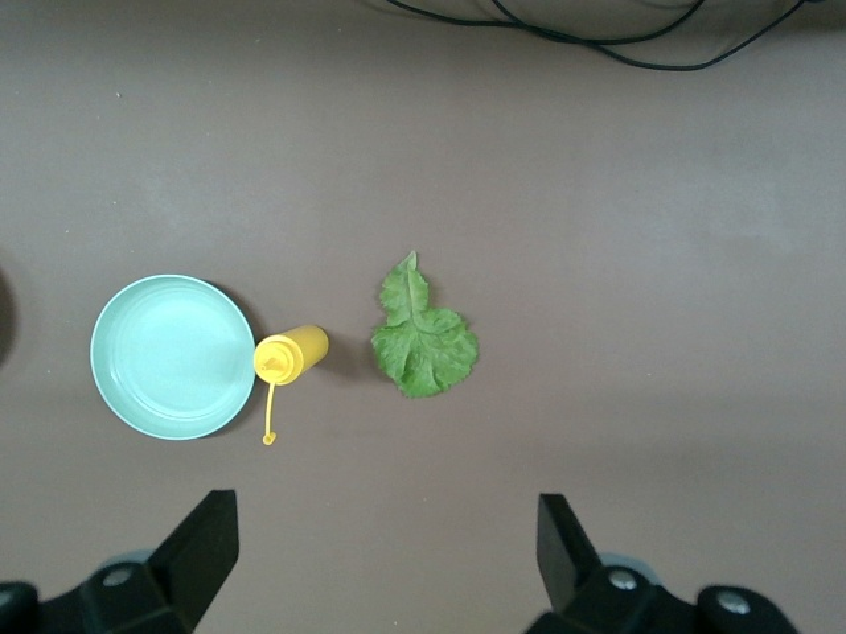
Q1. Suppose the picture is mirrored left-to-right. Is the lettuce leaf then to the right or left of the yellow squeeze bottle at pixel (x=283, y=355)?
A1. left

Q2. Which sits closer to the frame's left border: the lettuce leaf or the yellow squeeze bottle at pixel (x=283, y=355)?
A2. the yellow squeeze bottle

